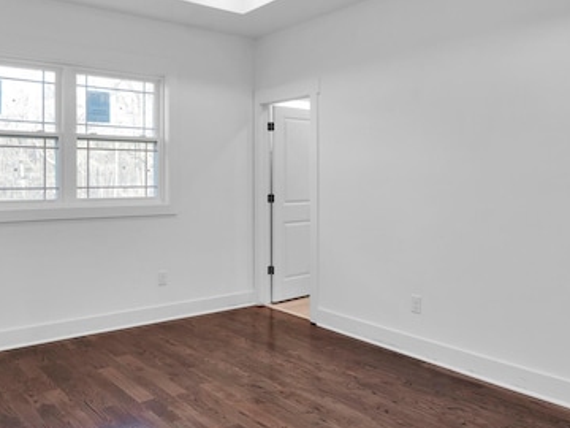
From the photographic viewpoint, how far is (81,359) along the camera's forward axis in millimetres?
3929

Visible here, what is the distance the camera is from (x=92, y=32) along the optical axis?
4366 millimetres

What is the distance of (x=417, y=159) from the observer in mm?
4101

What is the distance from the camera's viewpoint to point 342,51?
15.1 feet

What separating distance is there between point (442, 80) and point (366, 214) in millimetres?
1218

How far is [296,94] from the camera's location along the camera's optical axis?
16.5 ft

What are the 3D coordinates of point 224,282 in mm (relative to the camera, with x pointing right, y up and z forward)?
(-621, -668, 5436)

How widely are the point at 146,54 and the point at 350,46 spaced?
1.81 metres

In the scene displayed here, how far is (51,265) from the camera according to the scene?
4277 millimetres

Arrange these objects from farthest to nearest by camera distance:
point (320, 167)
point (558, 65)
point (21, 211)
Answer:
1. point (320, 167)
2. point (21, 211)
3. point (558, 65)

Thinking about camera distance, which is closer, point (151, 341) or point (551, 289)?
point (551, 289)

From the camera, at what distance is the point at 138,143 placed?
482 centimetres

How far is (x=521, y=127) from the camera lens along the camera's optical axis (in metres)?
3.49

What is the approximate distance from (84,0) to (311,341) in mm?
3326

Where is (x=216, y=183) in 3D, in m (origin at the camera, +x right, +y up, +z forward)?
(-0.69, 0.31, 5.29)

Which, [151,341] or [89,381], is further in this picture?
[151,341]

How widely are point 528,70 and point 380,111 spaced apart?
1.17 meters

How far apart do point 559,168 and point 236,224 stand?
303cm

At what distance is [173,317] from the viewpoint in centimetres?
503

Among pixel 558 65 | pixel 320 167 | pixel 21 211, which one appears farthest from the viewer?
pixel 320 167

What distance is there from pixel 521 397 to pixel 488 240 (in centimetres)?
94

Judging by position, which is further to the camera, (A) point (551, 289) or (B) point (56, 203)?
(B) point (56, 203)

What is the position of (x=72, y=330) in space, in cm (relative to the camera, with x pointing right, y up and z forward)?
(-175, -94, 440)
